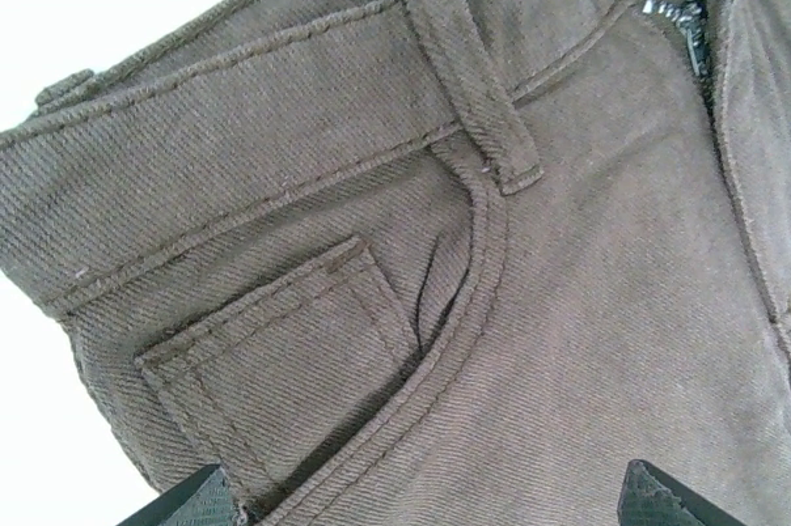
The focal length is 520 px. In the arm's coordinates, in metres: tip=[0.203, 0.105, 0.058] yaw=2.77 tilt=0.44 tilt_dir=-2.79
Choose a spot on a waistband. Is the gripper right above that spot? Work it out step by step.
Waistband: pixel (223, 127)
Going straight down, the gripper lands at: (374, 417)
Offset right in the picture ≈ -0.031 m
Offset up in the picture ≈ 0.069 m
Picture right, in the arm's axes = (cos(yaw), sin(yaw)) = (cos(2.77), sin(2.77)) = (-0.932, 0.363)
Picture up, in the arm's axes = (-sin(yaw), cos(yaw)) = (-0.363, -0.932)
Move = offset right × picture right + offset up × picture up = -0.031 × (-0.932, 0.363) + 0.069 × (-0.363, -0.932) = (0.004, -0.076) m
New position = tip + move = (0.203, 0.105) + (0.004, -0.076) = (0.207, 0.029) m
Length of the move = √(0.004² + (-0.076)²) = 0.076 m
Lined up (within 0.02 m)? 0.076 ≥ 0.02, so no
